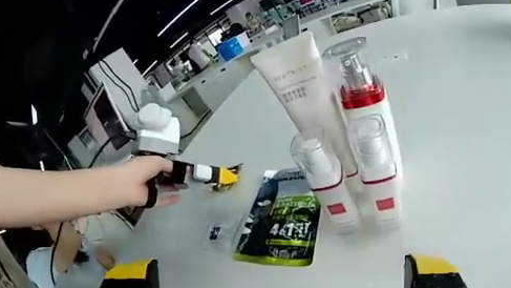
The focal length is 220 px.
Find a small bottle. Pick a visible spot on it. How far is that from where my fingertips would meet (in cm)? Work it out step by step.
Where the fingertips would meet: at (298, 252), depth ≈ 12.8 cm
Small bottle: at (314, 155), depth ≈ 16.0 cm
Forward = object depth - fingertip depth = 16.0 - 12.8 = 3.2 cm
Right of the fingertips ≈ 1.4 cm
Down from the fingertips ≈ -6.1 cm
Distance = sqrt(forward^2 + right^2 + down^2) = sqrt(3.2^2 + 1.4^2 + (-6.1)^2) = 7.0 cm
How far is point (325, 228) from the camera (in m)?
0.24
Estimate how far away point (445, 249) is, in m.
0.15
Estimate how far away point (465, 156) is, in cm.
19.7
